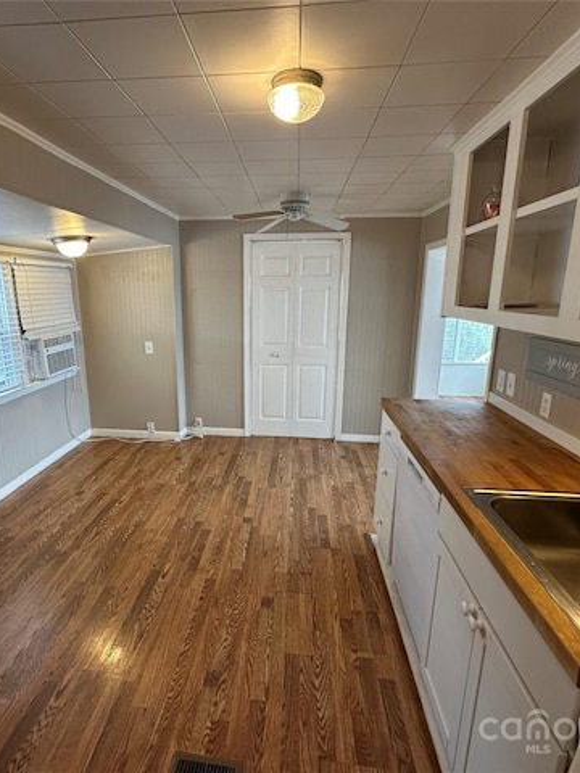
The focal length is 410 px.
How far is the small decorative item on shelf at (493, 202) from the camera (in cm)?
194.0
